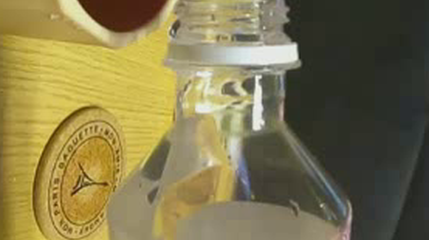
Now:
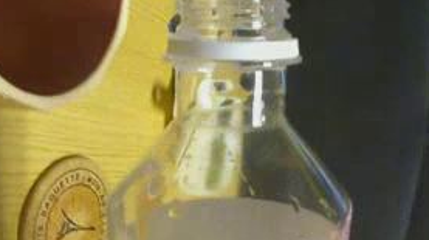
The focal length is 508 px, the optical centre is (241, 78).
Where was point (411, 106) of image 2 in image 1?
[416, 86]
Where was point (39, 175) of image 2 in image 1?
[59, 125]
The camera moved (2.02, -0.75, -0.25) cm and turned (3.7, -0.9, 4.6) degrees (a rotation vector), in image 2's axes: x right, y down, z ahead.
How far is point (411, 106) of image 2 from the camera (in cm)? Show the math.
Match in image 1: (416, 86)
Lens distortion: too large to triangulate
Depth ≈ 64.7 cm
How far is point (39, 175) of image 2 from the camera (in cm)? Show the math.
Match in image 1: (59, 125)
Lens distortion: too large to triangulate
Depth ≈ 24.9 cm
